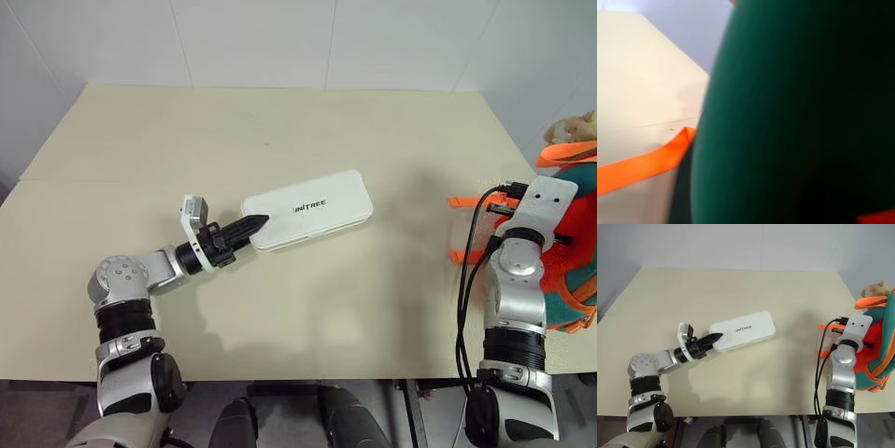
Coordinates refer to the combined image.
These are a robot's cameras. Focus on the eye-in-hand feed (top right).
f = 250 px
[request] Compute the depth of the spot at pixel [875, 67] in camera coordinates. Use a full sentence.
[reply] Judging by eye, the spot at pixel [875, 67] is 4.6 centimetres from the camera.
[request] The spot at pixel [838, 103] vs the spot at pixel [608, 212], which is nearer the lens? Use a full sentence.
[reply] Checking the spot at pixel [838, 103] against the spot at pixel [608, 212], the one with less depth is the spot at pixel [838, 103].
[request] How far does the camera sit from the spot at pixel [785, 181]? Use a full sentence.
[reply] The spot at pixel [785, 181] appears at a camera distance of 5.5 centimetres.
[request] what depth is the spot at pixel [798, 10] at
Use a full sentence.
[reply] From where the picture was taken, the spot at pixel [798, 10] is about 4.3 centimetres away.
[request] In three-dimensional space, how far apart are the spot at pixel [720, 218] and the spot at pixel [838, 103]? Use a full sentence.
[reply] The segment joining the spot at pixel [720, 218] and the spot at pixel [838, 103] has a length of 3.6 centimetres.
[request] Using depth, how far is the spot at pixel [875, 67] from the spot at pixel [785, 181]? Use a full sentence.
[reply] A straight line from the spot at pixel [875, 67] to the spot at pixel [785, 181] would be 2.8 centimetres long.
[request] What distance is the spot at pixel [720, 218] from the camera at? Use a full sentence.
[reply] The camera is separated from the spot at pixel [720, 218] by 5.9 centimetres.
